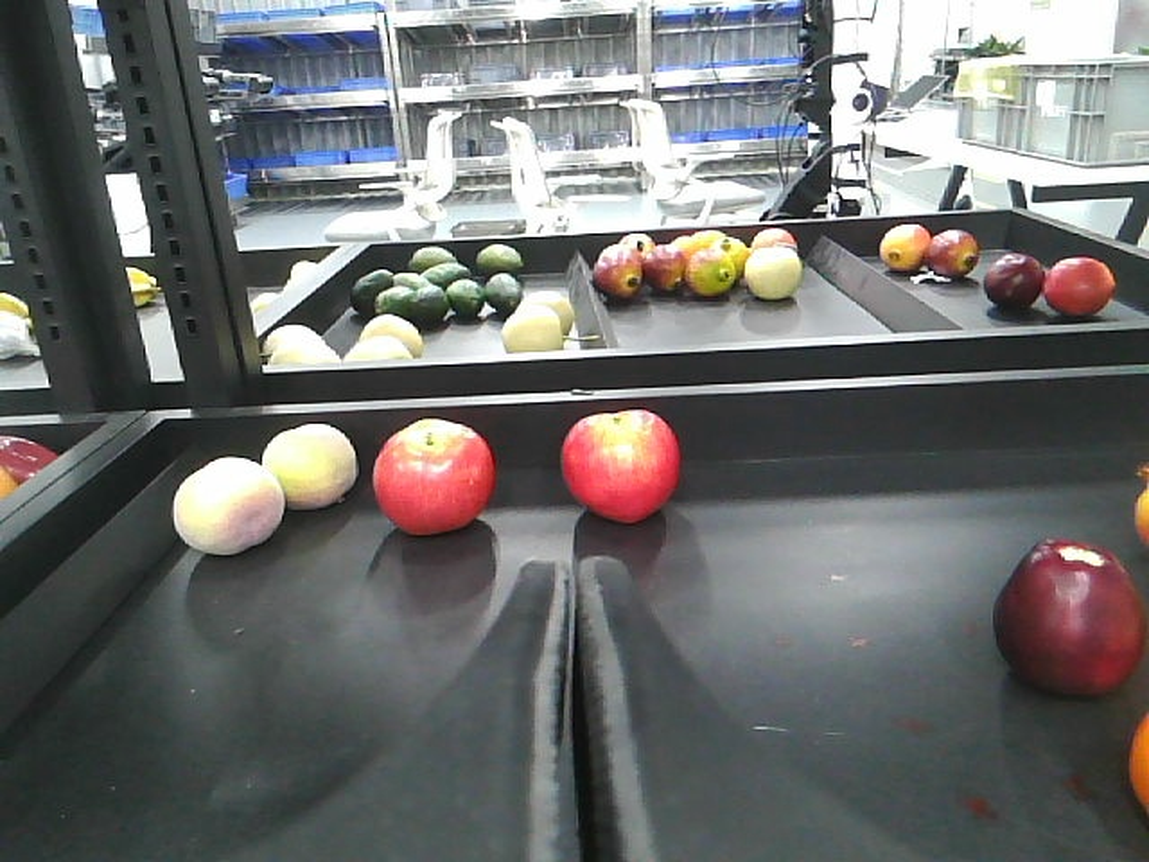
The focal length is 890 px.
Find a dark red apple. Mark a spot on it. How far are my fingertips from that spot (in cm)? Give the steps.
Where the fingertips would meet: at (571, 626), depth ≈ 12.0 cm
Dark red apple: at (1070, 616), depth ≈ 48.2 cm
Ahead = object depth - fingertip depth = 48.2 - 12.0 = 36.2 cm
Right of the fingertips ≈ 26.9 cm
Down from the fingertips ≈ 8.4 cm
Distance = √(ahead² + right² + down²) = √(36.2² + 26.9² + 8.4²) = 45.9 cm
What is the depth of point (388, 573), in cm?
68.7
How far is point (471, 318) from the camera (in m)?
1.34
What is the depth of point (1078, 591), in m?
0.48
